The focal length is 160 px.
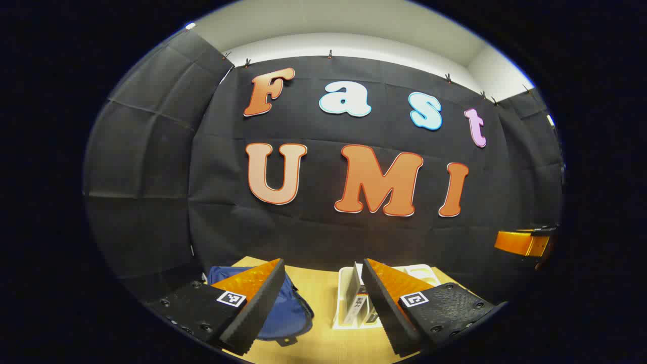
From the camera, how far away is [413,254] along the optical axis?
0.681m

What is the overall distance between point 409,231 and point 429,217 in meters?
0.126

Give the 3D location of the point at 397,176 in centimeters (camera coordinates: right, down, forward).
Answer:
(32.4, -4.3, 64.1)

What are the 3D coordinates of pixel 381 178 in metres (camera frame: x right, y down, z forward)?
(0.255, -0.033, 0.655)

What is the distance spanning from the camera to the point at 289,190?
71.8 cm

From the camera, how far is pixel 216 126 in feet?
2.180

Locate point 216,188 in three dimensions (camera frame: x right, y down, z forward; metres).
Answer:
(-0.544, 0.019, 0.701)

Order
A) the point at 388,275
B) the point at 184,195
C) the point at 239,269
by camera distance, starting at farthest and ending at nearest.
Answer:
the point at 184,195 > the point at 239,269 > the point at 388,275

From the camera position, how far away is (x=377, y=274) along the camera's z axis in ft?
0.344

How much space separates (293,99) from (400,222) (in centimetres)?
83.0

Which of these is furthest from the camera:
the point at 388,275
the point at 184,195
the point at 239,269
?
the point at 184,195

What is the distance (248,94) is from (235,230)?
2.822ft

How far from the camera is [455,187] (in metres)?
0.558

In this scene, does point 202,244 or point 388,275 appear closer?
point 388,275

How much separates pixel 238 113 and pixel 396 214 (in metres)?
0.990

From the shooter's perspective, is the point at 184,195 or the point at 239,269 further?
the point at 184,195

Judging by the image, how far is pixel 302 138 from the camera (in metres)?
0.684

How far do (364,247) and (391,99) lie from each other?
823mm

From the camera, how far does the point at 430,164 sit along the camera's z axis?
23.70 inches

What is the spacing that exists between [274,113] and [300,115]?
0.440 feet

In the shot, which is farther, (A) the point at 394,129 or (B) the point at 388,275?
(A) the point at 394,129

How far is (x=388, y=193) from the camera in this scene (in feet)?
2.169

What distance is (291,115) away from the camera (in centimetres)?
67.9
